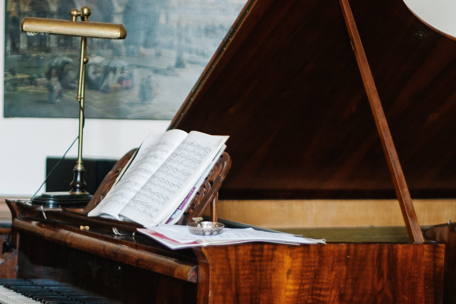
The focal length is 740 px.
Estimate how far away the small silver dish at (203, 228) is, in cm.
177.1
